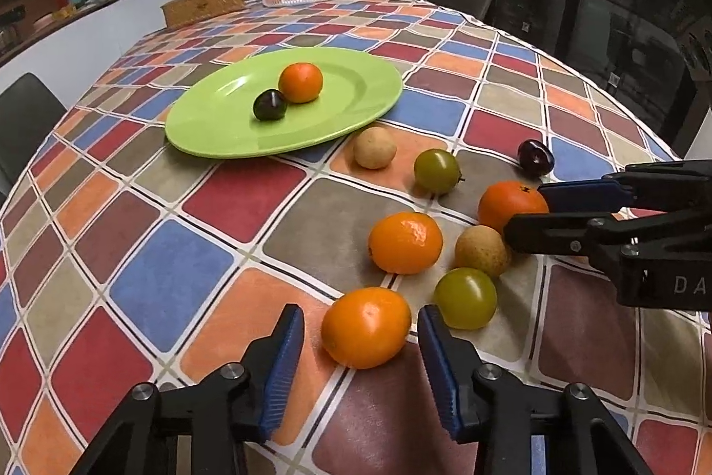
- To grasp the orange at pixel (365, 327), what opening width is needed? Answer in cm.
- 3.4 cm
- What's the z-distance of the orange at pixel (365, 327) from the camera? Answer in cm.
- 11.0 cm
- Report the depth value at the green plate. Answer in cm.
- 24.6 cm
